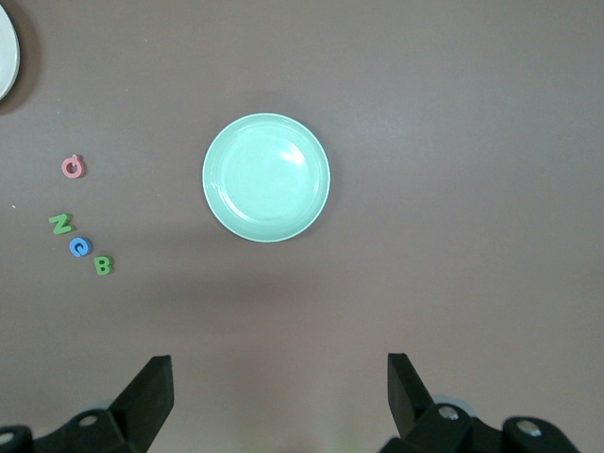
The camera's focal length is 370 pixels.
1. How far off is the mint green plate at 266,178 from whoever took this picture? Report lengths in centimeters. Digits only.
59.0
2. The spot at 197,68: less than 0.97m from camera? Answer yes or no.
Yes
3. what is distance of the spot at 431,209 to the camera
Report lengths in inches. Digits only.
23.3
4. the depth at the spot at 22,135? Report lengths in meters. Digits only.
0.591
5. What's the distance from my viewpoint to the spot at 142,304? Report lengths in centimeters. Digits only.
62.9
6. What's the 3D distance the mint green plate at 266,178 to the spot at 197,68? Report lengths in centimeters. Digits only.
20.3
